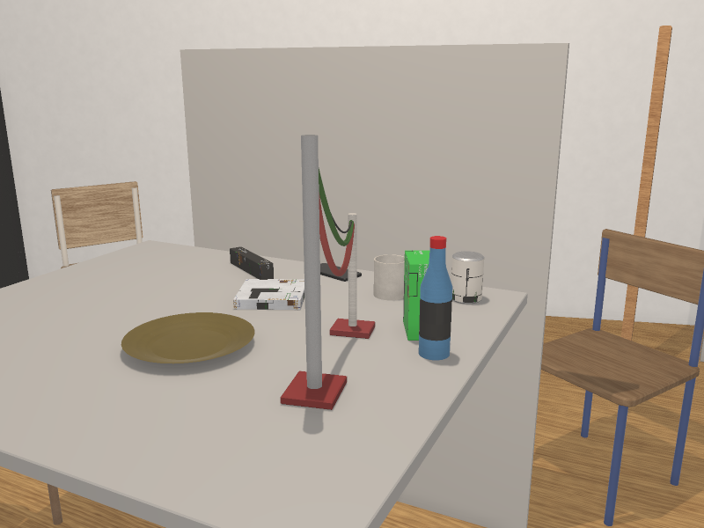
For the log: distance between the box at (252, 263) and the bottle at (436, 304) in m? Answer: 0.68 meters
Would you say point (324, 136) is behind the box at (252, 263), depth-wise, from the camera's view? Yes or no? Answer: Yes
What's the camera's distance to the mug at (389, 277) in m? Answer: 1.54 meters
